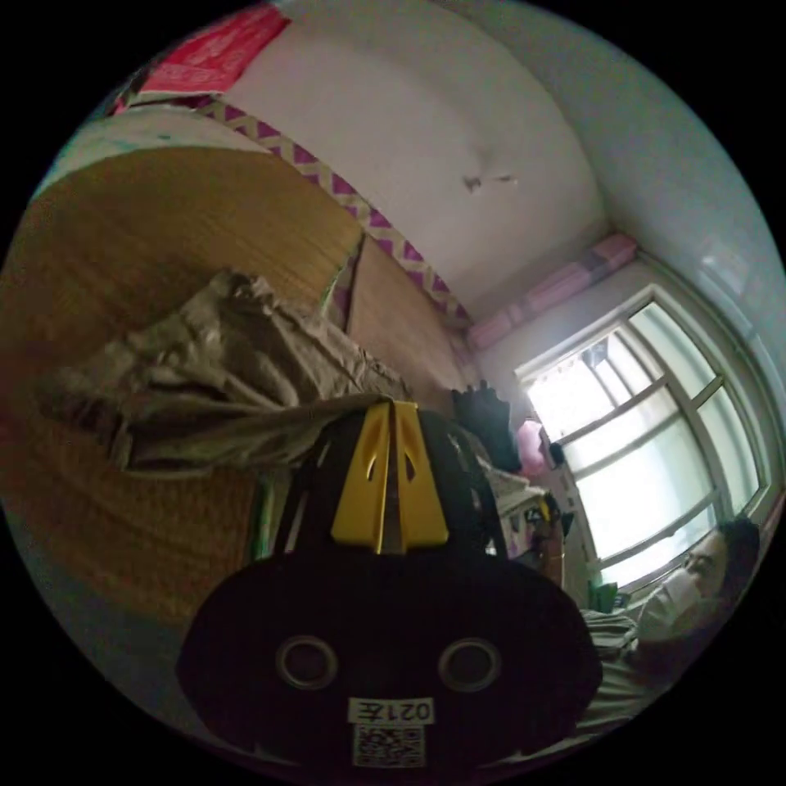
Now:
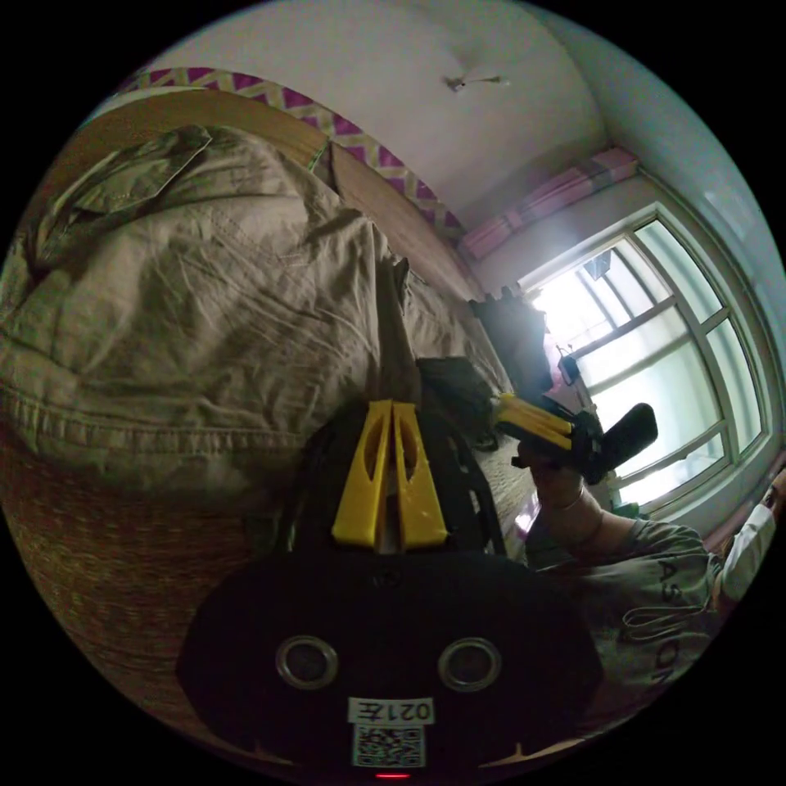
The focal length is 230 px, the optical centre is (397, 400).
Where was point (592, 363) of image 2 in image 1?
[578, 450]
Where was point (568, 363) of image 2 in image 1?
[554, 449]
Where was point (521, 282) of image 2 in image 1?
[517, 371]
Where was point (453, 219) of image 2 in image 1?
[463, 311]
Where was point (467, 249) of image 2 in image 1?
[472, 339]
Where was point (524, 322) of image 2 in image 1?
[491, 411]
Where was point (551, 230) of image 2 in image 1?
[550, 322]
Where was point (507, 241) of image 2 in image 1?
[508, 333]
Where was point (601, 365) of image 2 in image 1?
[586, 451]
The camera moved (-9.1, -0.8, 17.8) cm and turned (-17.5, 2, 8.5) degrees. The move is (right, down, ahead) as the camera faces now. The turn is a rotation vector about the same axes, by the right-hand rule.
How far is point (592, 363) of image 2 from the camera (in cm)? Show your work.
Same point in image 1: (578, 450)
Lens distortion: too large to triangulate
Depth by eye ≈ 138.6 cm
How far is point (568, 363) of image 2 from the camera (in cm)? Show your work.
Same point in image 1: (554, 449)
Lens distortion: too large to triangulate
Depth by eye ≈ 140.2 cm
